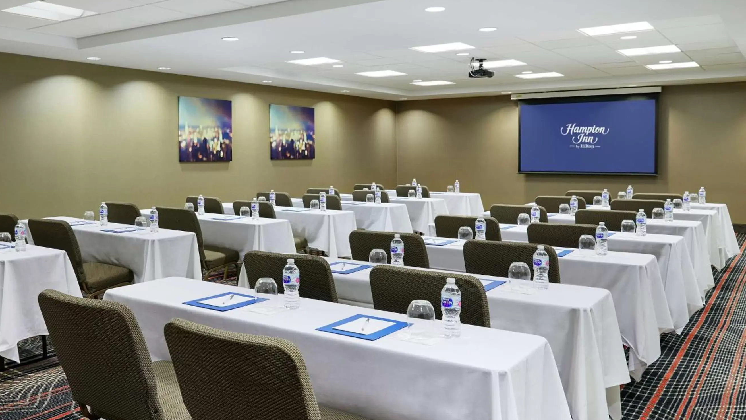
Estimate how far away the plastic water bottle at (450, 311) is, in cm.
244.3
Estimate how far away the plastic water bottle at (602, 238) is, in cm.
433.6
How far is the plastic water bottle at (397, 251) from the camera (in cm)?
397.5
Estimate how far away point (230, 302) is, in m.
3.06
